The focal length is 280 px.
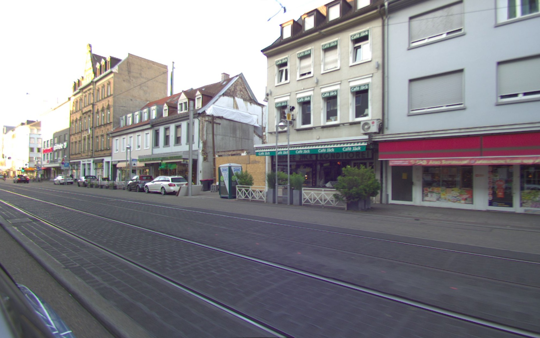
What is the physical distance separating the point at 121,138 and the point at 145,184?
1825 centimetres

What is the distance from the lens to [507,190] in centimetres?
1192

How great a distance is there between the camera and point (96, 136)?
45.1 meters

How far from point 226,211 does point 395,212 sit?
287 inches

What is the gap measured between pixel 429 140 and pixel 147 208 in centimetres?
1285

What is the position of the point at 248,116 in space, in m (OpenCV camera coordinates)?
(-1.93, -5.55, 31.06)

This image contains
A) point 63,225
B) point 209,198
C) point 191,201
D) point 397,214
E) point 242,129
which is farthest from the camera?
point 242,129

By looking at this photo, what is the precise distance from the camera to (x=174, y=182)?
2203cm

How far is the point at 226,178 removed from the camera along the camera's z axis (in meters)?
18.9

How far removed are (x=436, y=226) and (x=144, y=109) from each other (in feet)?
117

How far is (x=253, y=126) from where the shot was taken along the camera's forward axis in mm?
32163

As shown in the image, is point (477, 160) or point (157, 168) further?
point (157, 168)

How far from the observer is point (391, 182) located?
15.1 m

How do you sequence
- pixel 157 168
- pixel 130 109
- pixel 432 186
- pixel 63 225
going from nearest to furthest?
pixel 63 225, pixel 432 186, pixel 157 168, pixel 130 109

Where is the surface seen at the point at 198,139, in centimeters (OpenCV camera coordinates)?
(-639, -270, 2680)

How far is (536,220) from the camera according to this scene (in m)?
9.79

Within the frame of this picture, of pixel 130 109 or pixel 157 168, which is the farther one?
pixel 130 109

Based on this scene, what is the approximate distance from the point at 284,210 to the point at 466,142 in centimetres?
817

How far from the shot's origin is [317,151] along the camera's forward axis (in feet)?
53.3

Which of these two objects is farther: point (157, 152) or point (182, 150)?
point (157, 152)

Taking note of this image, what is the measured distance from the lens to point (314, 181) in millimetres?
18307

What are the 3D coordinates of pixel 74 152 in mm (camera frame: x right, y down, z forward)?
(-36027, -2801, 53000)

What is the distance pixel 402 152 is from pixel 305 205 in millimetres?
5373
